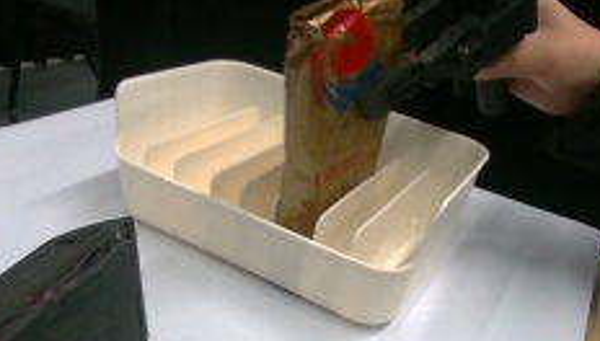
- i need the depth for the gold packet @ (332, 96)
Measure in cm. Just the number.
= 31.2
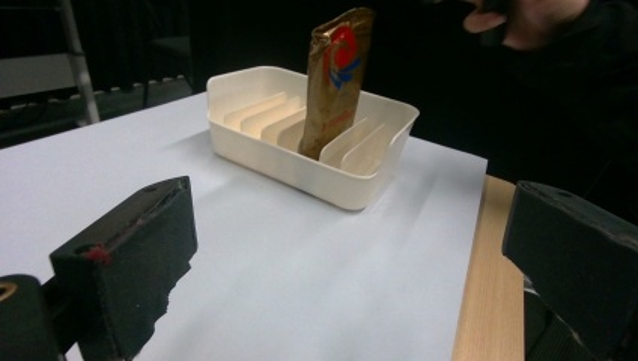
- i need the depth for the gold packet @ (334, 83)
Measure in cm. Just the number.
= 32.2
